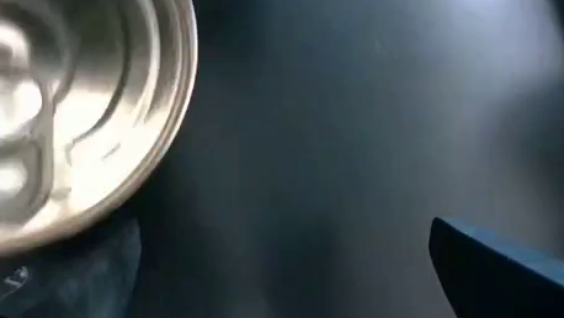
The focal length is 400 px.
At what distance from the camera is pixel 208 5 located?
140mm

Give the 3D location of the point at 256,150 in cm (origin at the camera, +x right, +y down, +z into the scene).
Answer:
(-0.9, -0.3, 13.6)

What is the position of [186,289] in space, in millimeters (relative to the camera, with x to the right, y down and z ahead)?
(-29, 40, 120)

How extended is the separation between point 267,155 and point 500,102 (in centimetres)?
10.3

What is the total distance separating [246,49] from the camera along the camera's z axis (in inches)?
5.60

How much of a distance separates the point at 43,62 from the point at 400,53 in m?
0.12

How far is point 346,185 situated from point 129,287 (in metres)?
0.08

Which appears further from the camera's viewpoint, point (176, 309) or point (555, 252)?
point (555, 252)

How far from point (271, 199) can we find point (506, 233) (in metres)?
0.10

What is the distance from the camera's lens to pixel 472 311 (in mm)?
92

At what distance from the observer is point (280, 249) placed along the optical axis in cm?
13.2

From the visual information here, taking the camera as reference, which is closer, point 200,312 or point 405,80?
point 200,312

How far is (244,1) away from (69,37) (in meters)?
0.06

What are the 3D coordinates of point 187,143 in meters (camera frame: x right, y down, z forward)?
(-0.031, -0.005, 0.129)

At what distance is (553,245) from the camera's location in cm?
16.5

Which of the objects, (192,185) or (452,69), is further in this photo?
(452,69)

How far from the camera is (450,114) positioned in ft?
0.53

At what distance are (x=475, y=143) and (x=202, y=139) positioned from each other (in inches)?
4.25

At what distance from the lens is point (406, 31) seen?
0.16m

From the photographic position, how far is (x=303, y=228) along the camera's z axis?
0.444 ft

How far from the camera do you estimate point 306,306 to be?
0.13 metres
